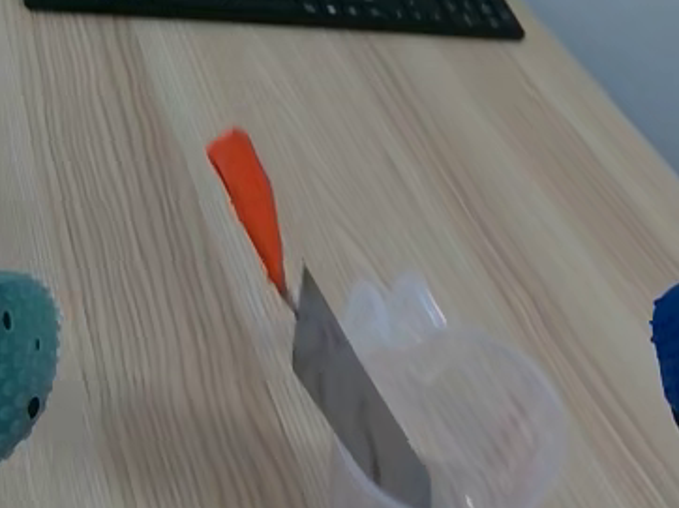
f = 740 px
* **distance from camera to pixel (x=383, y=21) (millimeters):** 621
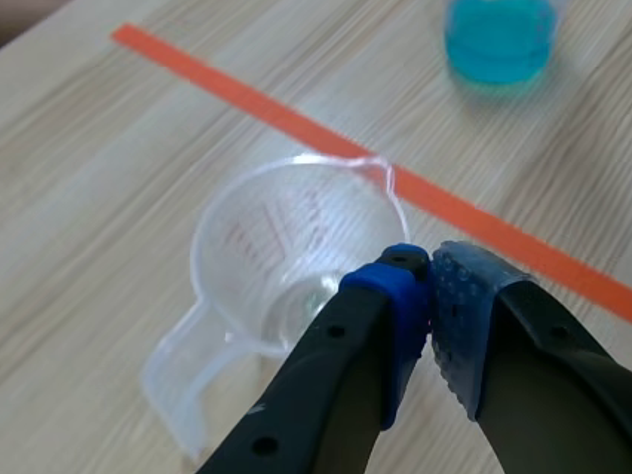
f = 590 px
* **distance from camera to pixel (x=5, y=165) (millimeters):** 421
